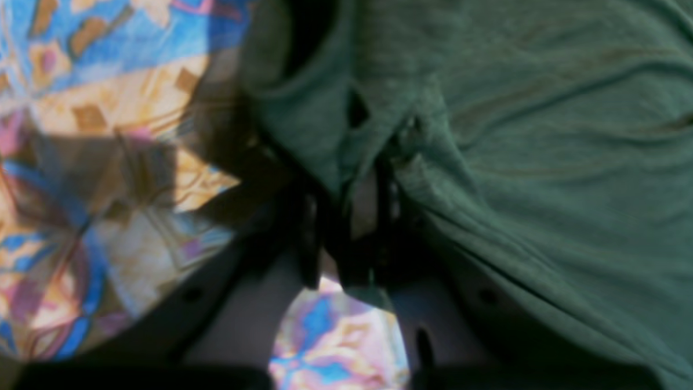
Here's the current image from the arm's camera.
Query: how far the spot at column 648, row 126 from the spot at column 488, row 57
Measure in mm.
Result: 115 mm
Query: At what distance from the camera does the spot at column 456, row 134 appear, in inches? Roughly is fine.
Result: 6 in
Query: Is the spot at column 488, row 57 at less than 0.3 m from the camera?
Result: Yes
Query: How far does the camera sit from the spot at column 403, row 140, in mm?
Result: 135 mm
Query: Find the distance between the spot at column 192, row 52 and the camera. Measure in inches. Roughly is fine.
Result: 5 in
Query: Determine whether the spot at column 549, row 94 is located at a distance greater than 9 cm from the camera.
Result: Yes
